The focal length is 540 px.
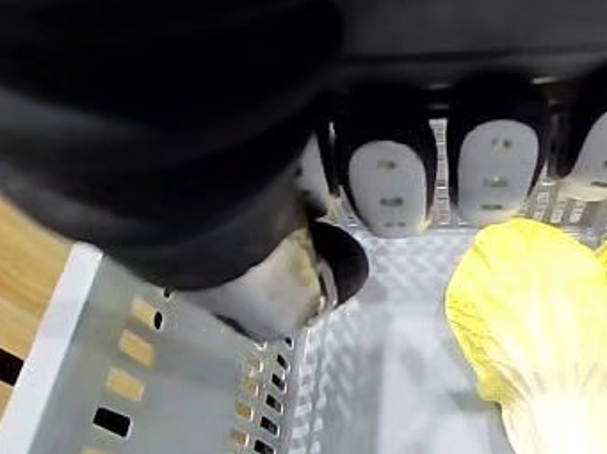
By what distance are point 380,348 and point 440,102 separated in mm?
302

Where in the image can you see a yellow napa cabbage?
(565, 405)

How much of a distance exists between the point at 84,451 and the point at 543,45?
0.177 metres

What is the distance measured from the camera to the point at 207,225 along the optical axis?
0.216 feet

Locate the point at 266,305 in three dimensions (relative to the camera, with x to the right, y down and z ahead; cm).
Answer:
(-0.6, 1.4, 9.5)

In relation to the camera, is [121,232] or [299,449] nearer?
[121,232]

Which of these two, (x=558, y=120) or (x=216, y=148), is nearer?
(x=216, y=148)

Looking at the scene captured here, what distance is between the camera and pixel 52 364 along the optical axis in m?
0.174

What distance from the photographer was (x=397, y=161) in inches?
3.18

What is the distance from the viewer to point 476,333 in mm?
283

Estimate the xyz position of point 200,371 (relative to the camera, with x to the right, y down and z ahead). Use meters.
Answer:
(-0.045, 0.065, 0.252)

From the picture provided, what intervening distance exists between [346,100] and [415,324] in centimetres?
30.6

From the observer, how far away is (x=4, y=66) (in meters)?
0.052

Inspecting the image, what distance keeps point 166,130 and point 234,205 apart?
0.015 m

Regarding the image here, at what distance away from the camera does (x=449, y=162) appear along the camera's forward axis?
8.4 cm

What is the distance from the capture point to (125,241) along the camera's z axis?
0.069 m

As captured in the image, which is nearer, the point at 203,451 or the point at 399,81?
the point at 399,81

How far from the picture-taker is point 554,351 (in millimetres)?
262
